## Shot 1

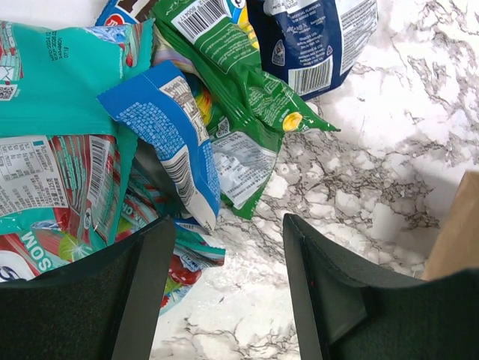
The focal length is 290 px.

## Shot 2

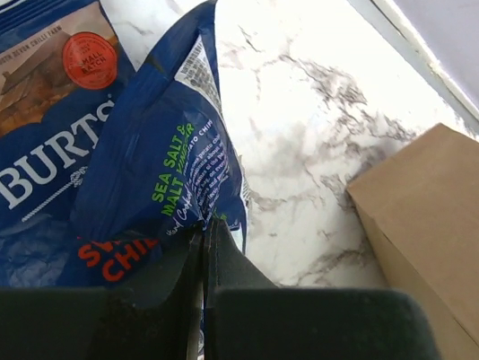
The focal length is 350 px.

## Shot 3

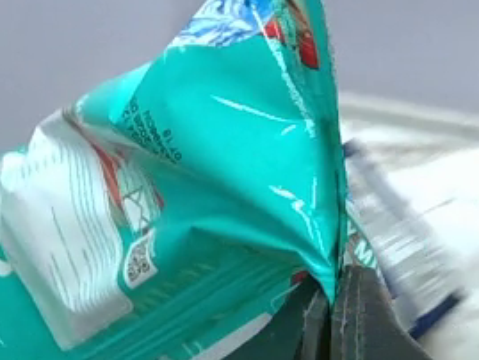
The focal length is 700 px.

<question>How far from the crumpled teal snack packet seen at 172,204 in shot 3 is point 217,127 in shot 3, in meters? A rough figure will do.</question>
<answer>0.03</answer>
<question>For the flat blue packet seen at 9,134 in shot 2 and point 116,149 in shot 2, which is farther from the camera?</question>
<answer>flat blue packet seen at 9,134 in shot 2</answer>
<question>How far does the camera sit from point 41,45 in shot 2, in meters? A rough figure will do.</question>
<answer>0.18</answer>
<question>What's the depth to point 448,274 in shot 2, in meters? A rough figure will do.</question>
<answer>0.28</answer>
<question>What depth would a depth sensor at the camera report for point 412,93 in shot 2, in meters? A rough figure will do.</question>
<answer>0.44</answer>
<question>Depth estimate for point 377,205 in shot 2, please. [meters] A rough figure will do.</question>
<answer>0.35</answer>
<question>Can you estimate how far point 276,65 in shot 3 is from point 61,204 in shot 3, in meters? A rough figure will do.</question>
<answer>0.07</answer>
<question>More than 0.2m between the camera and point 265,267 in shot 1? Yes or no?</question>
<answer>Yes.</answer>
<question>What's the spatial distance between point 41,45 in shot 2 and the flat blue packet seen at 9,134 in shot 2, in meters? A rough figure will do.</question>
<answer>0.05</answer>
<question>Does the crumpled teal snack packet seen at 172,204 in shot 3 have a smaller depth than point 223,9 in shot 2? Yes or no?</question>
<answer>Yes.</answer>
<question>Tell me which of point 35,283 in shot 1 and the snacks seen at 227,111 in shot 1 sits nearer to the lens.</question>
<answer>point 35,283 in shot 1</answer>
